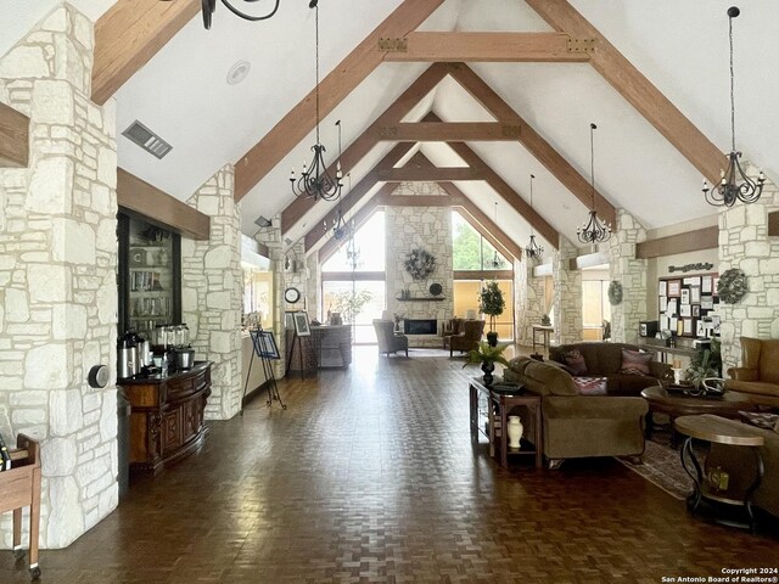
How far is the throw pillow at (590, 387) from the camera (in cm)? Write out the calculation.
Edges: (575, 386), (607, 386)
True size: about 30.9 cm
Size in pixels = 607 - 575 = 32 px
Focal length: about 500 px
Depth = focal length * true size / size in pixels = 500 * 30.9 / 32 = 482.8 cm
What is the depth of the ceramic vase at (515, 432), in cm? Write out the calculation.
Edges: (515, 415), (515, 449)
True size: about 33.8 cm
Size in pixels = 449 - 415 = 34 px
Depth = focal length * true size / size in pixels = 500 * 33.8 / 34 = 497.1 cm
